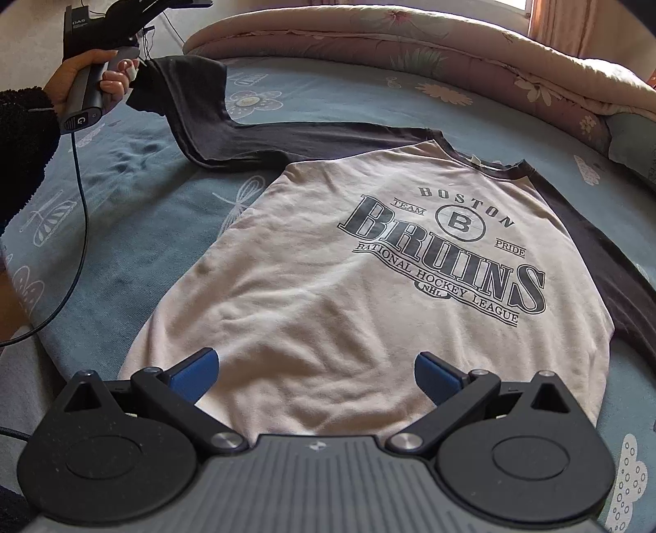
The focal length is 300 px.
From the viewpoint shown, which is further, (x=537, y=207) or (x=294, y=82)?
(x=294, y=82)

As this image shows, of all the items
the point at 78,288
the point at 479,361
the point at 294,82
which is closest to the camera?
the point at 479,361

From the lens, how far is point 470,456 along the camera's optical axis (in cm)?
4.7

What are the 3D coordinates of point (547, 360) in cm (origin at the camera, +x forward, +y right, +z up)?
(20.6, 20.3, -7.0)

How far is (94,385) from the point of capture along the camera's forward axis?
68 millimetres

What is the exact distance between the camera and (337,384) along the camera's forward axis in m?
0.214

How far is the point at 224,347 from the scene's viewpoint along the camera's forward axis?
0.748 ft

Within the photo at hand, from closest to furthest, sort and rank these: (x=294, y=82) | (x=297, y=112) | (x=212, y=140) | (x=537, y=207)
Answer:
(x=537, y=207) → (x=212, y=140) → (x=297, y=112) → (x=294, y=82)

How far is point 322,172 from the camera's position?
36.9cm

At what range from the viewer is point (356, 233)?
1.016 ft

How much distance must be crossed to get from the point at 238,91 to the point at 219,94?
0.977ft

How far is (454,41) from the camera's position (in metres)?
0.599

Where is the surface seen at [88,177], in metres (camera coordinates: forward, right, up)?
(0.429, -0.426, 0.193)

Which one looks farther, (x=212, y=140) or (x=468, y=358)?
(x=212, y=140)

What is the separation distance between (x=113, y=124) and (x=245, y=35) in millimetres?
677

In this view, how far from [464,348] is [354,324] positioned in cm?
9.5

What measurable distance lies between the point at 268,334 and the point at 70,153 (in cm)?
73.7

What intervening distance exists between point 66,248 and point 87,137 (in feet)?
1.581

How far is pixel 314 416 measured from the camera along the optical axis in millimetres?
200

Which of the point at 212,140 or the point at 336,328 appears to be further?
the point at 212,140

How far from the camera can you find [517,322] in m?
0.236

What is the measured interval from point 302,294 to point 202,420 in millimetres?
195

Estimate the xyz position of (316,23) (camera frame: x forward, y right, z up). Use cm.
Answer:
(75.5, -0.1, 86.8)
